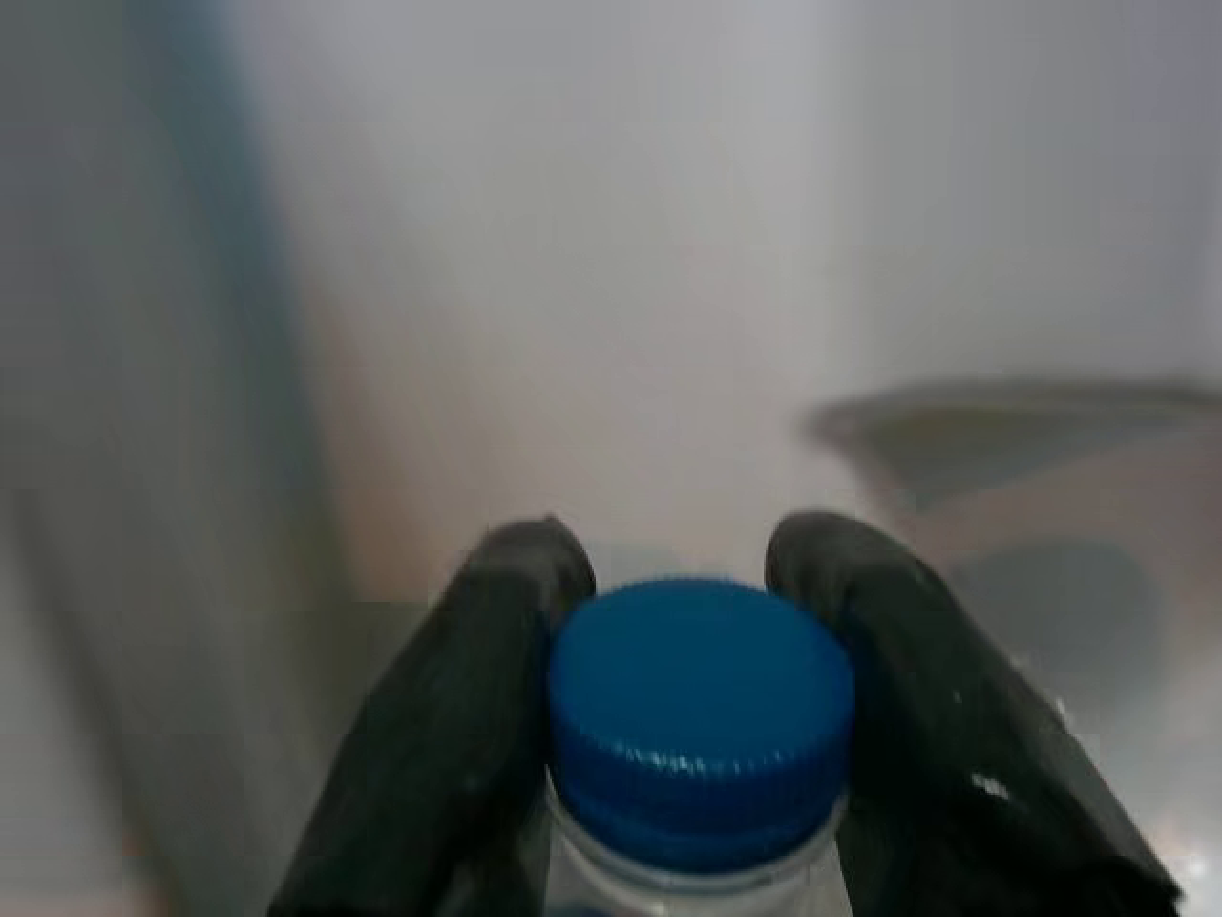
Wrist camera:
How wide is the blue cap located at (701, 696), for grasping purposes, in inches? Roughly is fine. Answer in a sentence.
The real-world width of the blue cap located at (701, 696) is close to 1 inch.
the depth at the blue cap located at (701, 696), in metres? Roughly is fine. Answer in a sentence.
The blue cap located at (701, 696) appears at a camera distance of 0.07 metres.
